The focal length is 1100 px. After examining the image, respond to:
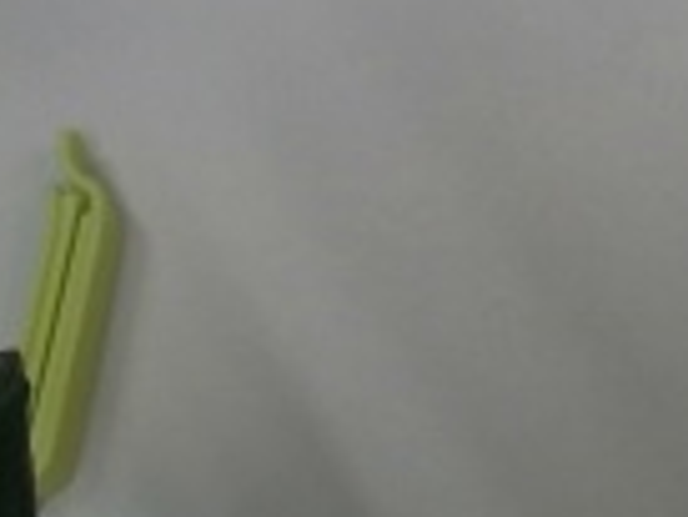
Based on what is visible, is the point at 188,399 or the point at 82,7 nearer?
the point at 188,399

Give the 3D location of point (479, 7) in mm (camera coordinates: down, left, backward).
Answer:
(-50, -27, -221)

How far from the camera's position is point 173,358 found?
0.19 meters

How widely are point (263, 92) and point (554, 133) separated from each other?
57 mm

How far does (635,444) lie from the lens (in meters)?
0.18

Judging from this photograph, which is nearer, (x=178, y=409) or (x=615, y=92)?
(x=178, y=409)

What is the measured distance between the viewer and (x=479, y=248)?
0.656 ft

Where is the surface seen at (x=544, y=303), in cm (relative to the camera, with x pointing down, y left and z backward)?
(0.8, -3.6, -19.5)

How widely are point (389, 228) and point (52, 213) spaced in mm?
60

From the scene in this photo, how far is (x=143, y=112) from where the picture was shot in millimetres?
215

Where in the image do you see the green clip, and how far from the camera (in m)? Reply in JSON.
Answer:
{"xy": [67, 303], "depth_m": 0.184}

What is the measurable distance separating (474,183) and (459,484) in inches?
2.26

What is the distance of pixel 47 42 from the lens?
0.22 meters

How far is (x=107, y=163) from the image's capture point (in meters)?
0.21

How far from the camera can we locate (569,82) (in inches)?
8.40

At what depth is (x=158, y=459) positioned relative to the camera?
7.33 inches

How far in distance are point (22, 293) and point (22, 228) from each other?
0.01m
